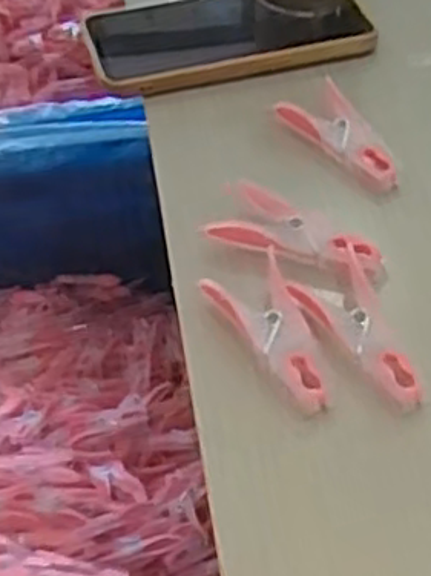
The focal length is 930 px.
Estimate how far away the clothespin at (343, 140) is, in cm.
46.5
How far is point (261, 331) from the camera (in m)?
0.369
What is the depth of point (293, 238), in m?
0.409
